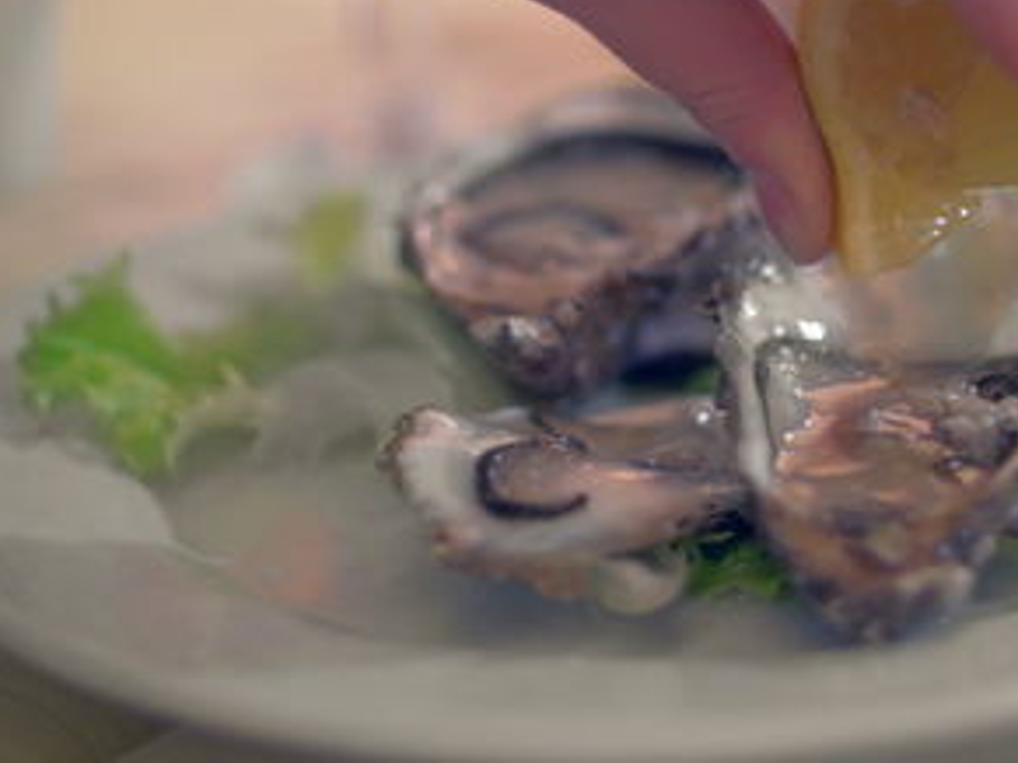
How far away from the viewer does the open oyster shell seen at (911, 407) sit? (Unit: centimetres) 40.6 cm
Check which of the lemon wedge and the curly lettuce garnish seen at (183, 365) is farther from the camera. the curly lettuce garnish
Find the distance between the lemon wedge seen at (907, 113) and the curly lettuce garnish seen at (183, 365). (Unit: centimetres) 15.1 cm
